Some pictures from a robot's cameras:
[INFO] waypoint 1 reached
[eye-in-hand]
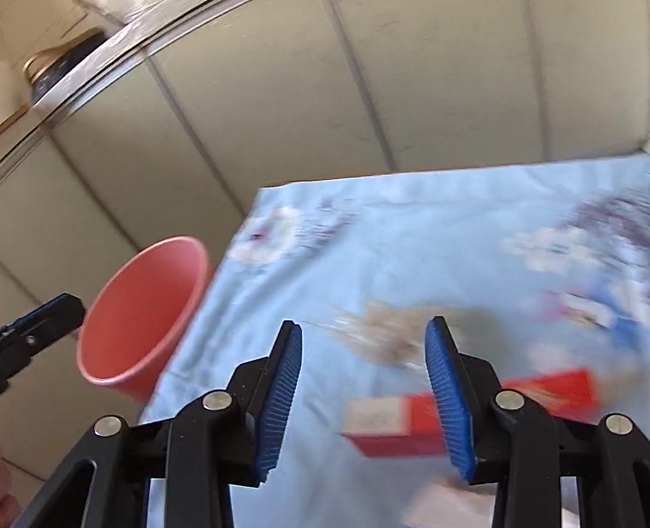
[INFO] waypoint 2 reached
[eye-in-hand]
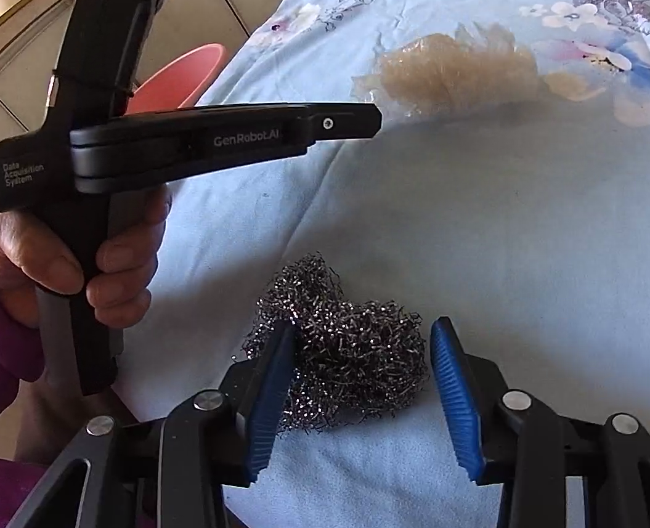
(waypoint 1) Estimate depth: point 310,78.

71.4 centimetres

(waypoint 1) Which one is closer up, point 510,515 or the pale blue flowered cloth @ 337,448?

point 510,515

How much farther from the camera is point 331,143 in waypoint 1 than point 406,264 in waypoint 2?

66.3 centimetres

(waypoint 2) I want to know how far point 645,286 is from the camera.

10.6 centimetres

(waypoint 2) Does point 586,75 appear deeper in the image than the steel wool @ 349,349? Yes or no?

yes

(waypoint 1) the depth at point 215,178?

88.9 centimetres

